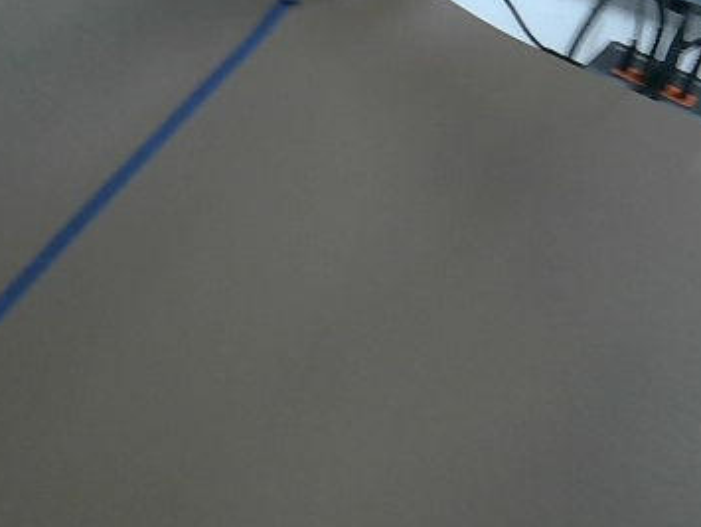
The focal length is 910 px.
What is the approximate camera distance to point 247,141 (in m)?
0.523

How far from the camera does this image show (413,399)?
0.444 metres

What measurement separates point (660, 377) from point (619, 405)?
0.026m

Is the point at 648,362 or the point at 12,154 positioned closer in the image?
the point at 648,362

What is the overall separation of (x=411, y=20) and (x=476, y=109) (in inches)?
3.12

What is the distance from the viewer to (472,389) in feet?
1.457

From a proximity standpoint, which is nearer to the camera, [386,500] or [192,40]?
[386,500]

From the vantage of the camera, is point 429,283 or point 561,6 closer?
point 429,283

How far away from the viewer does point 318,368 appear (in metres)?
0.454

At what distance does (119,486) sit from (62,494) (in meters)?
0.026

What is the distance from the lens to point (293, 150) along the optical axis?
0.518 metres

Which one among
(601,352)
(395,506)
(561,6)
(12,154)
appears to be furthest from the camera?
(561,6)

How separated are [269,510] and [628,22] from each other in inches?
18.15

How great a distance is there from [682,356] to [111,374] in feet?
0.916

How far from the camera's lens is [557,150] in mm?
508

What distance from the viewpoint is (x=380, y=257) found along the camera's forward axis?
1.580ft

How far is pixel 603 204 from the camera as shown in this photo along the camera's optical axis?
0.489m

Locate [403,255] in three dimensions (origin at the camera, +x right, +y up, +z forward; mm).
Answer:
(28, 4, 481)

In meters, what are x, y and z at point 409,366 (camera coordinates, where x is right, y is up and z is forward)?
(0.029, -0.050, 0.452)

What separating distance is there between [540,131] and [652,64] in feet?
0.530

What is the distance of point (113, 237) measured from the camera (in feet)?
1.629

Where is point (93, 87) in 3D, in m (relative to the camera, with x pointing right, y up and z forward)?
(-0.154, 0.106, 0.547)

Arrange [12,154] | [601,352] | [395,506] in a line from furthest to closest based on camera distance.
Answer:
[12,154]
[601,352]
[395,506]
